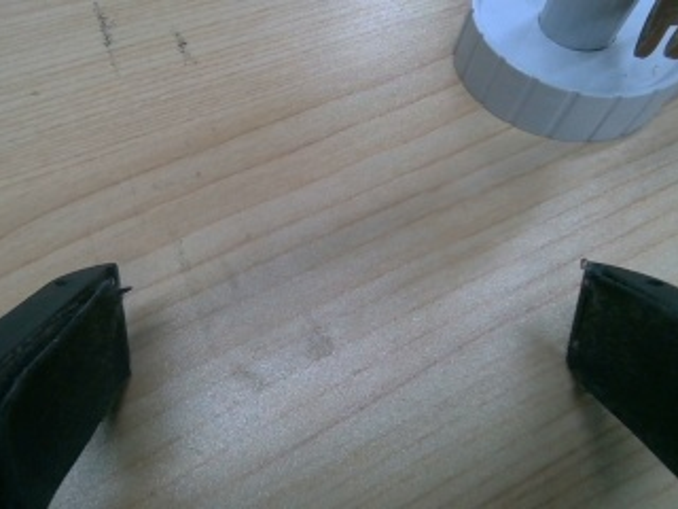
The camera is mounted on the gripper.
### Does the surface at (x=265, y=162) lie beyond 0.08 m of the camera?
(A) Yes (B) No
(A)

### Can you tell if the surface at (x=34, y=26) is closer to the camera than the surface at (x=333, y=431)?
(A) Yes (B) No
(B)

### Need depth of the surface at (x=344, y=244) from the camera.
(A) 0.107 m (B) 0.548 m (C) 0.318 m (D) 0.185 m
(A)

